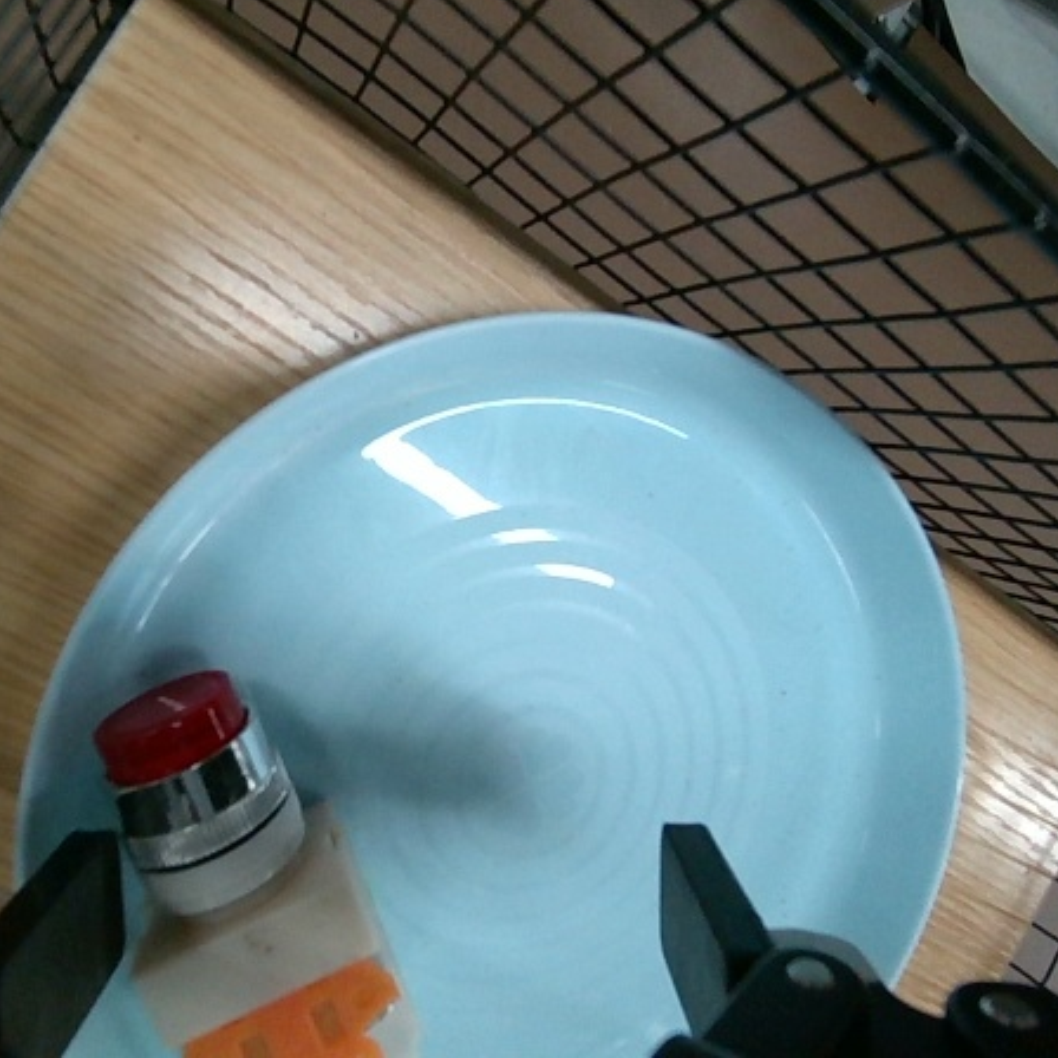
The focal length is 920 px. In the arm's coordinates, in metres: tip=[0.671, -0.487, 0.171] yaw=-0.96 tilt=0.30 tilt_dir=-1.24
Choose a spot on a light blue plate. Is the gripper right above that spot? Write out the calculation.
Light blue plate: pixel (553, 586)
Where the gripper would land: (380, 811)
Gap right in the image ≈ 0.036 m
Gap up in the image ≈ 0.042 m
Image right, in the arm's axes = (cos(yaw), sin(yaw)) = (cos(-0.96), sin(-0.96)) = (0.574, -0.819)
Image up, in the arm's axes = (-sin(yaw), cos(yaw)) = (0.819, 0.574)
Move = gap right * image right + gap up * image up = 0.036 * (0.574, -0.819) + 0.042 * (0.819, 0.574) = (0.055, -0.005) m
Goal = tip + move = (0.671, -0.487) + (0.055, -0.005) = (0.726, -0.492) m
Length of the move = sqrt(0.055^2 + (-0.005)^2) = 0.055 m
Lined up (within 0.02 m)? 0.055 >= 0.02, so no
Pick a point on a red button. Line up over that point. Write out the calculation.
Red button: pixel (175, 726)
Where the gripper would land: (380, 811)
Gap right in the image ≈ -0.036 m
Gap up in the image ≈ 0.030 m
Image right, in the arm's axes = (cos(yaw), sin(yaw)) = (cos(-0.96), sin(-0.96)) = (0.574, -0.819)
Image up, in the arm's axes = (-sin(yaw), cos(yaw)) = (0.819, 0.574)
Move = gap right * image right + gap up * image up = -0.036 * (0.574, -0.819) + 0.030 * (0.819, 0.574) = (0.004, 0.047) m
Goal = tip + move = (0.671, -0.487) + (0.004, 0.047) = (0.675, -0.440) m
Length of the move = sqrt(0.004^2 + 0.047^2) = 0.047 m
Lined up to begin with (within 0.02 m)? 0.047 >= 0.02, so no
